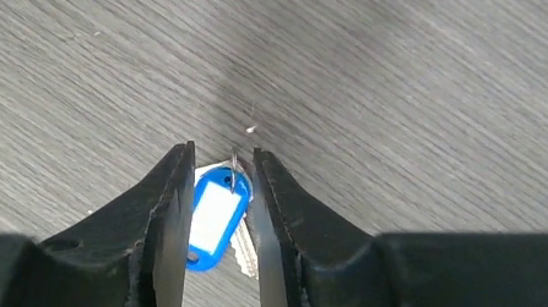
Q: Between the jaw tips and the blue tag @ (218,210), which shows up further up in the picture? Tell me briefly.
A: In the picture, the jaw tips appear further up.
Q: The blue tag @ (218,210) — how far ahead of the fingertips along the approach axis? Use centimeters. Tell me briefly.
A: About 0.8 centimeters.
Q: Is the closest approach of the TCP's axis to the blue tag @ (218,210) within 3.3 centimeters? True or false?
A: False.
